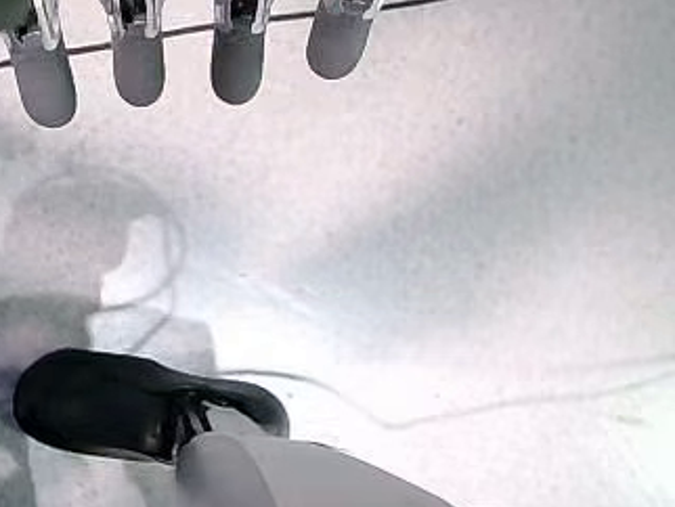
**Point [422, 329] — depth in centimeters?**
52.2

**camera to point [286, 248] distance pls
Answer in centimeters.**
49.5

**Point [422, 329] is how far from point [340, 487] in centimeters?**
29.7

